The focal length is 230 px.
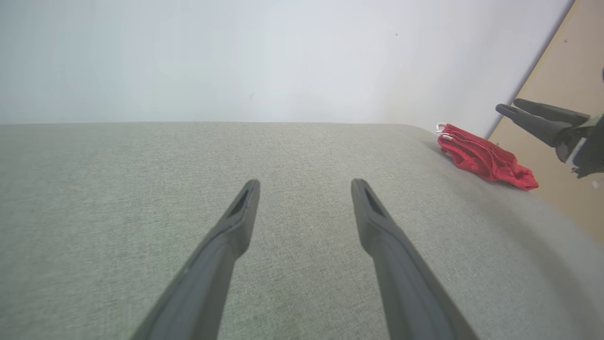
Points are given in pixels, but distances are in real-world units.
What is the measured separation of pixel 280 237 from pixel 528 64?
4.324 feet

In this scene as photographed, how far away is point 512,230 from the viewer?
301mm

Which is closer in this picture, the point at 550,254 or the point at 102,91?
the point at 550,254

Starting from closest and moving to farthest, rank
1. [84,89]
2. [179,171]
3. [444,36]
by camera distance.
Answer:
[179,171] → [84,89] → [444,36]

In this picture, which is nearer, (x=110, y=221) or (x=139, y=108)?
(x=110, y=221)

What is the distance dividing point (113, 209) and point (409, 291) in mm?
213

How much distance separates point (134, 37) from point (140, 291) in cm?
45.6

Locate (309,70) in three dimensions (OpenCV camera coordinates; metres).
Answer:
(0.019, -0.274, 0.570)

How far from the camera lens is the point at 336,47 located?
567 millimetres

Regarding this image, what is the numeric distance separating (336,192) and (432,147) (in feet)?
1.093

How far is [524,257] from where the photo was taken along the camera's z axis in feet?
0.864

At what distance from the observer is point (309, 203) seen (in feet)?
0.770

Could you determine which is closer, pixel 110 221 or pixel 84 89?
pixel 110 221

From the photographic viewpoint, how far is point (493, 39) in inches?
29.46

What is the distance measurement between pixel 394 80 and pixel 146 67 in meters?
0.658

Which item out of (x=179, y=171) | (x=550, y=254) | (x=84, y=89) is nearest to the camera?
(x=179, y=171)

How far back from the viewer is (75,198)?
0.578ft

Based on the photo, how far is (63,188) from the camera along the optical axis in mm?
182

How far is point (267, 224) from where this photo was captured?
0.201 metres

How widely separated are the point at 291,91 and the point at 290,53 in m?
0.088

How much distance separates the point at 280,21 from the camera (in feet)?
1.580

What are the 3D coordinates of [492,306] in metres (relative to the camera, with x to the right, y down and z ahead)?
(0.175, 0.117, 0.200)

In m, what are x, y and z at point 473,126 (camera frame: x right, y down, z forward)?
(0.776, -0.239, 1.011)
